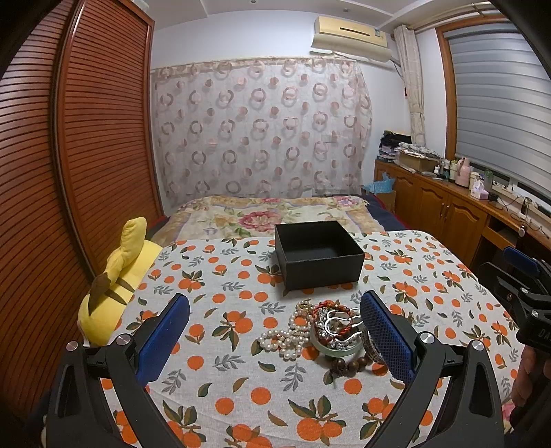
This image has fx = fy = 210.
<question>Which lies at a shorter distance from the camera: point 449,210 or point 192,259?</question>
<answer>point 192,259</answer>
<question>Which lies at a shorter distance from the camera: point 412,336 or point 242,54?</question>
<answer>point 412,336</answer>
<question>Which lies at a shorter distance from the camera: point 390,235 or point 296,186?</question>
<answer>point 390,235</answer>
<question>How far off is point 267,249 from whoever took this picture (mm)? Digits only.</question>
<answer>437</answer>
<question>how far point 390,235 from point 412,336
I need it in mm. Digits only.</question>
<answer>475</answer>
